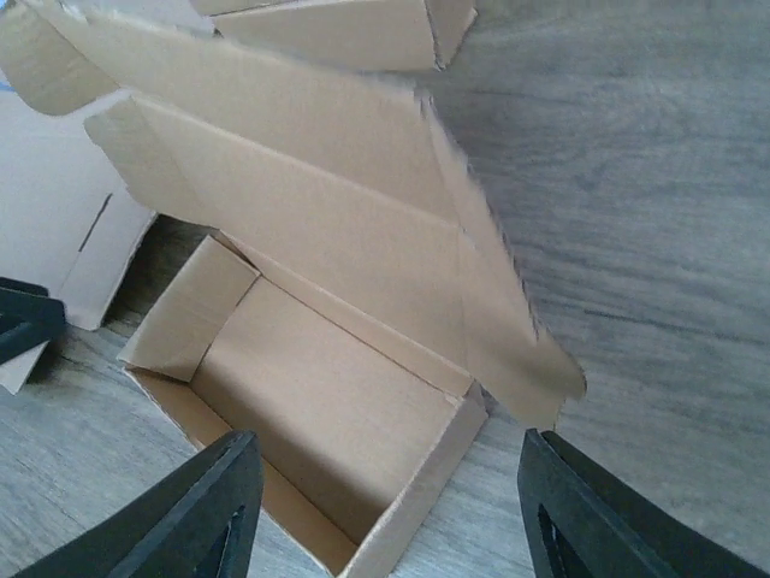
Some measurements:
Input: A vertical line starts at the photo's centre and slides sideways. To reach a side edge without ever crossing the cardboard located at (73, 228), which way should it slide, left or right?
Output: Right
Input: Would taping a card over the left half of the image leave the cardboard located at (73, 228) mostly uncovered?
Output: No
